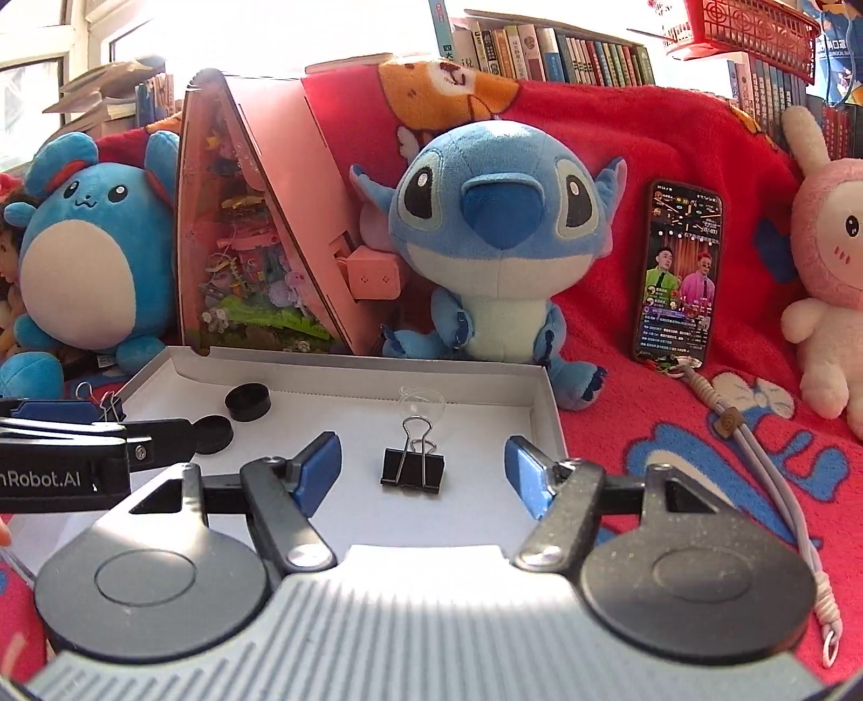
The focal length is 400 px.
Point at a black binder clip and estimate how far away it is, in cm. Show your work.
Pixel: (409, 468)
Edges: (390, 448), (443, 457)
Span in the image = sqrt((443 - 390)^2 + (457 - 448)^2) = 54 px
Real span ≈ 3.0 cm
Depth = focal length * real span / span in the image = 400 * 3.0 / 54 = 22.2 cm
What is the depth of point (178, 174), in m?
0.233
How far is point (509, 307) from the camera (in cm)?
25.8
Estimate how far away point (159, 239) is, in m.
0.282
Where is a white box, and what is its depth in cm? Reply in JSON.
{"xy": [349, 395], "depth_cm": 28.0}
